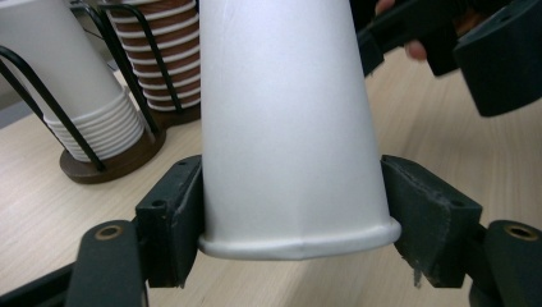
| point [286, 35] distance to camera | 7.0 cm. |
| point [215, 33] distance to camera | 7.6 cm. |
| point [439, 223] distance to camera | 6.5 cm. |
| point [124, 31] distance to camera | 27.0 cm. |
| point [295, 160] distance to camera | 6.8 cm. |
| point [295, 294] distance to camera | 16.2 cm. |
